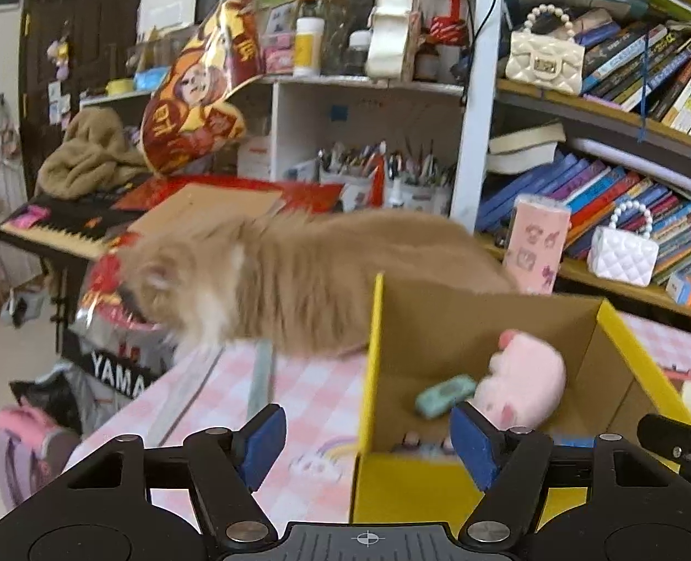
[INFO] pixel (485,382) camera distance: 342 mm.
[INFO] distance from camera to pixel (263,364): 426 mm.
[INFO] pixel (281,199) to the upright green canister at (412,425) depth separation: No upright green canister visible.
[INFO] depth of the tan long-haired cat at (285,274): 461 mm.
